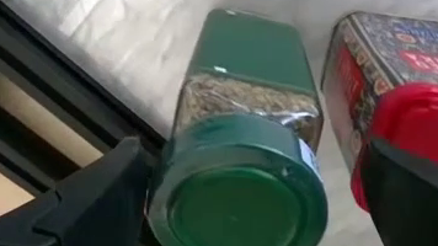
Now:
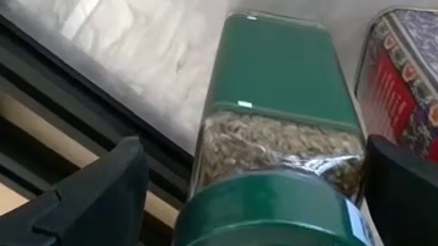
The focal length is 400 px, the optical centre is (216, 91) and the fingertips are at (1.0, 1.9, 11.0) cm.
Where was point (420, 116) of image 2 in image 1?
[368, 89]
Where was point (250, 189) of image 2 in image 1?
[224, 124]
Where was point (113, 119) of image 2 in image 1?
[102, 105]
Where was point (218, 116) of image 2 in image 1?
[197, 75]
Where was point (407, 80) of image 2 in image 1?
[360, 64]
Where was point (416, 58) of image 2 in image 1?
[368, 46]
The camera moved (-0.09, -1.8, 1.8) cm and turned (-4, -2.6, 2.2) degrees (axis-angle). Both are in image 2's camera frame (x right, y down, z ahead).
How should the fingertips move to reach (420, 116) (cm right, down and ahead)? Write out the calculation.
Match in image 1: (368, 89)
Lens distortion: small
With the camera's turn undone = (368, 89) rotated by (4, 2.6, -2.2) degrees = (389, 54)
Shift in y = 54 - 116 = -62 px
Pixels from centre = 54 - 91 = -37 px
Depth = (focal length · move down - pixels from centre · move ahead) / shift = (400 · (-1.8) - (-37) · 1.8) / (-62) = (-720 - (-66.6)) / (-62) = -653.4 / (-62) = 10.5 cm
Right of the camera = (x - centre x) · depth / focal length = (420 - 216) · 10.5 / 400 = 5.4 cm
Down from the camera = (y - centre y) · depth / focal length = (116 - 91) · 10.5 / 400 = 0.7 cm
Offset = (right, down, depth) - fingertips = (5.4, 0.7, 10.5) - (1.0, 1.9, 11.0) = (4.4, -1.2, -0.5) cm
Between the fingers? maybe
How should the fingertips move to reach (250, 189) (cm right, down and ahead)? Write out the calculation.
Match in image 1: (224, 124)
Lens distortion: small
With the camera's turn undone = (224, 124) rotated by (4, 2.6, -2.2) degrees = (243, 95)
Shift in y = 95 - 189 = -94 px
Pixels from centre = 95 - 91 = 4 px
Depth = (focal length · move down - pixels from centre · move ahead) / shift = (400 · (-1.8) - 4 · 1.8) / (-94) = (-720 - 7.2) / (-94) = -727.2 / (-94) = 7.7 cm
Right of the camera = (x - centre x) · depth / focal length = (250 - 216) · 7.7 / 400 = 0.7 cm
Down from the camera = (y - centre y) · depth / focal length = (189 - 91) · 7.7 / 400 = 1.9 cm
Offset = (right, down, depth) - fingertips = (0.7, 1.9, 7.7) - (1.0, 1.9, 11.0) = (-0.3, 0.0, -3.3) cm
Between the fingers? maybe
